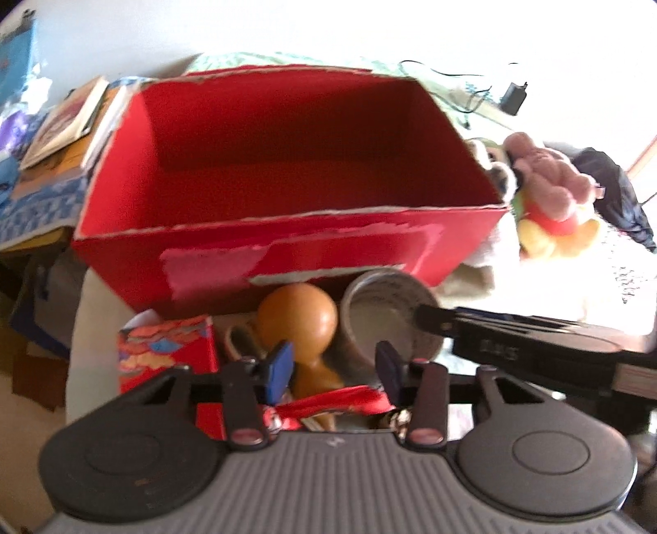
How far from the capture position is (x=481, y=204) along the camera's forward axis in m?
0.227

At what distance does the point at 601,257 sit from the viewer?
0.446 meters

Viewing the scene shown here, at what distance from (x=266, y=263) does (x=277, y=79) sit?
19.4 cm

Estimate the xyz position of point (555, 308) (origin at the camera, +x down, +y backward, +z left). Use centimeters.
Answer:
(5.1, -35.1, -30.7)

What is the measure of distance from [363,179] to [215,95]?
204 mm

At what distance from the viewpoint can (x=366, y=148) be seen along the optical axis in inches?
14.30

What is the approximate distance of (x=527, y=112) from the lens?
71.6cm

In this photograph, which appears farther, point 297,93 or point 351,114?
point 351,114

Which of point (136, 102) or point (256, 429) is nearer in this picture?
point (256, 429)

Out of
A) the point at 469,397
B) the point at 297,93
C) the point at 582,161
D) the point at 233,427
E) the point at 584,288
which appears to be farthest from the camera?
the point at 582,161

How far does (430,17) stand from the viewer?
1.575ft

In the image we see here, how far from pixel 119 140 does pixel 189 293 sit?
0.476 feet

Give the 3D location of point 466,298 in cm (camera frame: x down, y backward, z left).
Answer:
(2.9, -32.3, -14.4)

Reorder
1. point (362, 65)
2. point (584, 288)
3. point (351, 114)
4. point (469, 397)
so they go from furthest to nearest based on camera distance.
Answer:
point (362, 65)
point (584, 288)
point (351, 114)
point (469, 397)

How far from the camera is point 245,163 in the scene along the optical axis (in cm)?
34.8

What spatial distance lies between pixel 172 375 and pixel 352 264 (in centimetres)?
16.4

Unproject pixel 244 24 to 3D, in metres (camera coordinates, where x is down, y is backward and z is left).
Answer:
(-0.520, -0.461, 0.198)

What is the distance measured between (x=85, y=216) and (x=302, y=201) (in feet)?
0.766

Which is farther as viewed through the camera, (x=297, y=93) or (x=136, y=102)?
(x=297, y=93)

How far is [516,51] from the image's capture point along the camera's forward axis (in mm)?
534

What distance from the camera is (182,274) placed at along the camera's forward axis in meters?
0.193

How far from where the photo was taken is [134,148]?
222mm

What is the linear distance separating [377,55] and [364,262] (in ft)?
1.980
